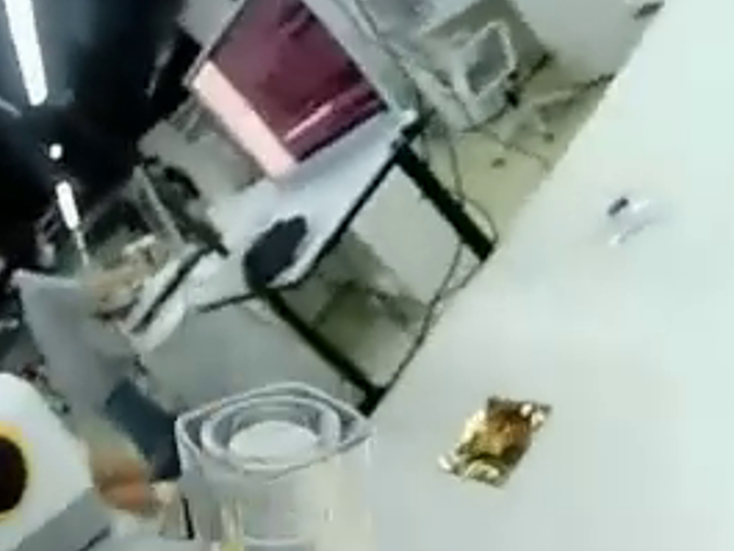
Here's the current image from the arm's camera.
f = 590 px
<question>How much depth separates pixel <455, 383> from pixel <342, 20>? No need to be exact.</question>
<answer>6 inches.</answer>
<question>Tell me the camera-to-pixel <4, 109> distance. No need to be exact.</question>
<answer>54 inches.</answer>
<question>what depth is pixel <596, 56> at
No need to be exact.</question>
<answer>95 inches.</answer>
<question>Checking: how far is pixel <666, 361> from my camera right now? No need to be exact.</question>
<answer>12 inches.</answer>
